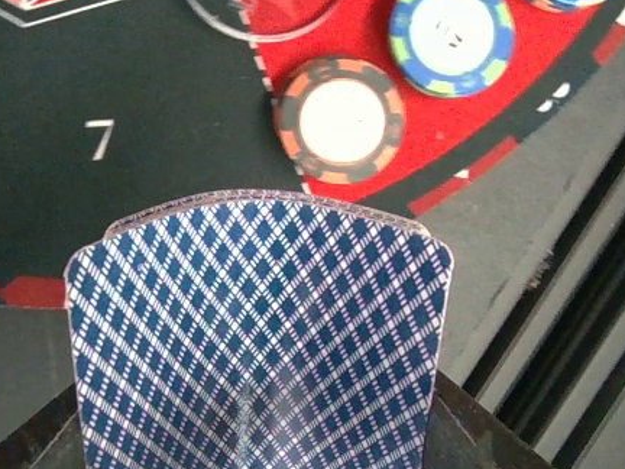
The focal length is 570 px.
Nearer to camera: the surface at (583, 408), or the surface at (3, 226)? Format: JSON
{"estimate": "surface at (3, 226)"}
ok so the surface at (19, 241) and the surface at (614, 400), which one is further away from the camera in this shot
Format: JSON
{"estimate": "surface at (614, 400)"}
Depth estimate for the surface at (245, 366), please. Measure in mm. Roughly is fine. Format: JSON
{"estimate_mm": 83}
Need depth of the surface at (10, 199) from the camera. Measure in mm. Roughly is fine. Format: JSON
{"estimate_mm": 180}
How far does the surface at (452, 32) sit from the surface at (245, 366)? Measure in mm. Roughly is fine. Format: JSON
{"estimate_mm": 142}
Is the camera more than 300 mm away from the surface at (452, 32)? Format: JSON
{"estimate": false}
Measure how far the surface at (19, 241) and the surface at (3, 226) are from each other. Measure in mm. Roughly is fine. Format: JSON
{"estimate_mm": 7}
